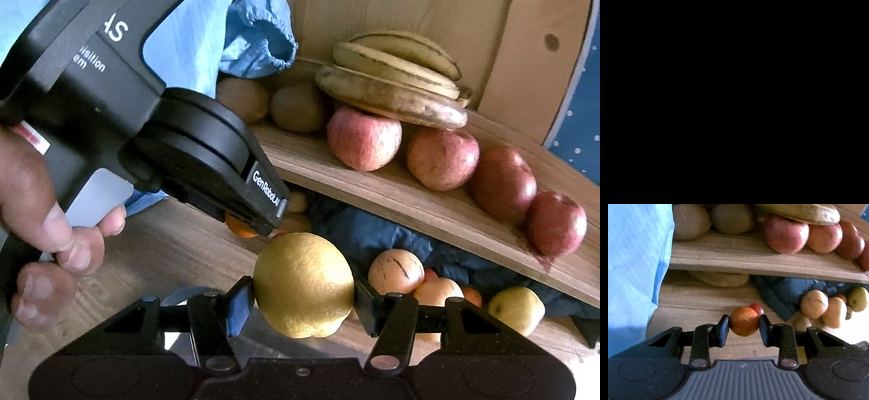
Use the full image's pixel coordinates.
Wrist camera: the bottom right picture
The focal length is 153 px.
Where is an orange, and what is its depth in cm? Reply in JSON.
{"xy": [745, 321], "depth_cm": 13.3}
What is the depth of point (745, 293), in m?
0.24
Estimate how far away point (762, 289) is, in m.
0.24
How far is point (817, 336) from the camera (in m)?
0.08
